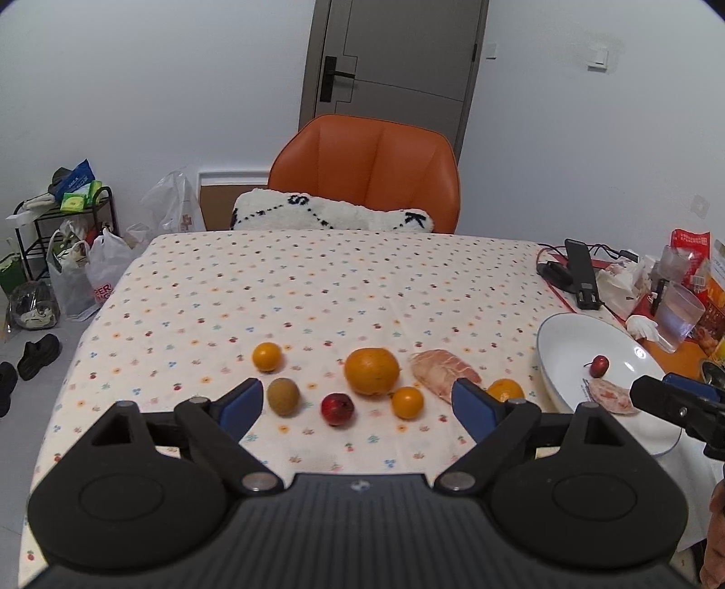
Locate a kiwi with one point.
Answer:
(283, 397)

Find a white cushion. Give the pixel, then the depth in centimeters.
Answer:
(331, 213), 75.5 centimeters

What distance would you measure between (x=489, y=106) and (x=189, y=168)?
154.3 centimetres

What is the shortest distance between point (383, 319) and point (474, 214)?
58.09 inches

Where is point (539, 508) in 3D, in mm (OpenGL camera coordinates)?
(33, -37, -47)

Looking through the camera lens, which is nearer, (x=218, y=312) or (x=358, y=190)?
(x=218, y=312)

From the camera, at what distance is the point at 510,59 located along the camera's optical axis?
116.7cm

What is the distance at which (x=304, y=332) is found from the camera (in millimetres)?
322

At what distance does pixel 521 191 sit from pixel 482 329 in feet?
3.898

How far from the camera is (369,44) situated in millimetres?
1276

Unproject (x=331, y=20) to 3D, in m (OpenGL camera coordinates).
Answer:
(-0.132, 1.325, -1.163)

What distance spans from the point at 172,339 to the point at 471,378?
0.899 ft

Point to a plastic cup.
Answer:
(680,315)

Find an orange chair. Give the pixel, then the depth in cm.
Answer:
(367, 168), 82.1 cm

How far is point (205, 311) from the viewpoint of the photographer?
326 millimetres

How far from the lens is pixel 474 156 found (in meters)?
1.591

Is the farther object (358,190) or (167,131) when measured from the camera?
(167,131)

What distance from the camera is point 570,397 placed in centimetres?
28.3

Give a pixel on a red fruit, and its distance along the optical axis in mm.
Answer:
[338,409], 232 mm

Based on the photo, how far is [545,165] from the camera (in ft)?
3.668

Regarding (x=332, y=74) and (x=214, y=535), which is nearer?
(x=214, y=535)

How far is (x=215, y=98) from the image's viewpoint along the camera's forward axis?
4.190ft
